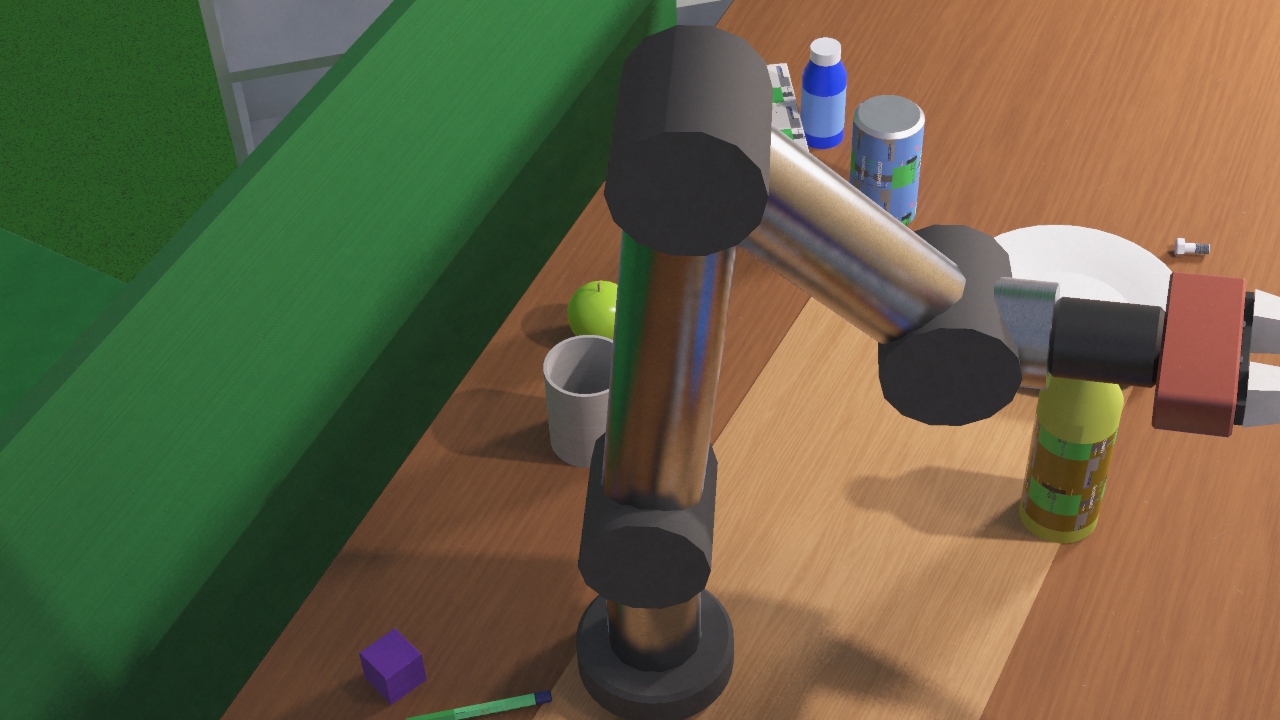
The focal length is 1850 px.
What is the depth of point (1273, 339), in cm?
119.9
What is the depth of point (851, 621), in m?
1.464
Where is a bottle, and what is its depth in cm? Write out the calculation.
Location: (1069, 458)
Edge pixels: (1029, 452), (1108, 467)
Apparent size = √((1108 − 1029)² + (467 − 452)²) = 80 px
True size ≈ 6.2 cm
Distance = focal length × true size ÷ apparent size = 1850 × 6.2 ÷ 80 = 143.4 cm
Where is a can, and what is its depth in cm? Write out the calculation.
Location: (888, 153)
Edge pixels: (851, 155), (920, 162)
Apparent size = √((920 − 851)² + (162 − 155)²) = 69 px
True size ≈ 6.4 cm
Distance = focal length × true size ÷ apparent size = 1850 × 6.4 ÷ 69 = 171.6 cm
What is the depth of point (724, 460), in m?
1.588
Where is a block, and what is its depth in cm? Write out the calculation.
Location: (393, 666)
Edge pixels: (376, 642), (411, 690)
Apparent size = √((411 − 376)² + (690 − 642)²) = 59 px
True size ≈ 4.6 cm
Distance = focal length × true size ÷ apparent size = 1850 × 4.6 ÷ 59 = 144.2 cm
